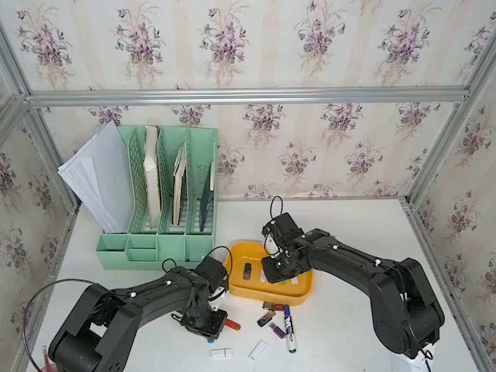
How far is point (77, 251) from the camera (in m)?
1.098
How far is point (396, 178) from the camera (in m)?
1.228
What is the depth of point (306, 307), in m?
0.985
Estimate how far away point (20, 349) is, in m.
0.939
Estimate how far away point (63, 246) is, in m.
1.166
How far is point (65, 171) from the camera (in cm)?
89.4
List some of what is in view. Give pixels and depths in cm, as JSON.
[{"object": "white paper stack", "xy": [98, 172], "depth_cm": 96.5}, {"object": "purple usb drive", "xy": [276, 329], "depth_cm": 92.7}, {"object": "beige notebook in organizer", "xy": [180, 164], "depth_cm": 102.7}, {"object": "white book in organizer", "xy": [154, 202], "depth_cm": 104.4}]
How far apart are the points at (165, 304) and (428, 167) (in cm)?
99.0
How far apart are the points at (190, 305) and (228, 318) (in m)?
0.280
